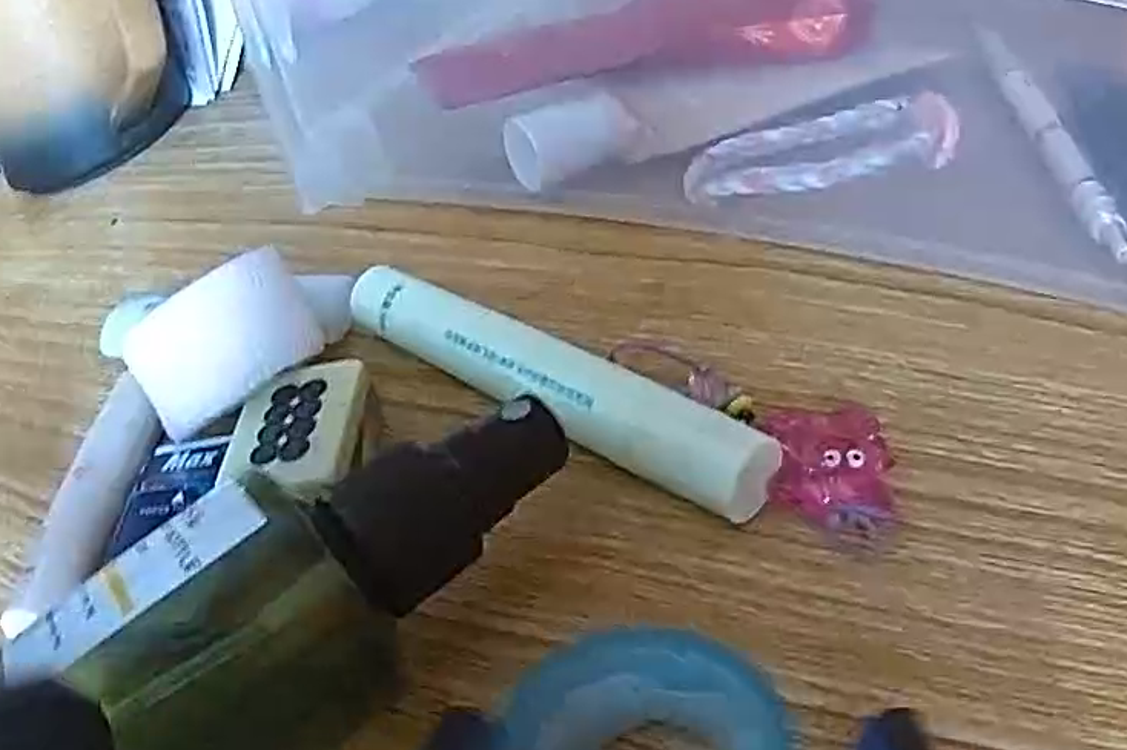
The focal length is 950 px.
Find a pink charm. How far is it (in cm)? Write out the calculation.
Position in the image: (837, 463)
Opposite edges: (772, 482), (888, 471)
Apparent size = √((888 − 772)² + (482 − 471)²) = 117 px
Actual size ≈ 2.0 cm
Depth = focal length × actual size ÷ apparent size = 950 × 2.0 ÷ 117 = 16.2 cm
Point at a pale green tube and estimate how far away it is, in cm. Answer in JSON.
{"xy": [650, 430], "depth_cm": 16.1}
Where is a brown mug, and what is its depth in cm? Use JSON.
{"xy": [52, 20], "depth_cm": 25.9}
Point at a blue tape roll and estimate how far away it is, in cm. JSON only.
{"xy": [624, 678], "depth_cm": 12.2}
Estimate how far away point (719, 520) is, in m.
0.163
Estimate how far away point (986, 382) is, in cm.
18.1
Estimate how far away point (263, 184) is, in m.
0.281
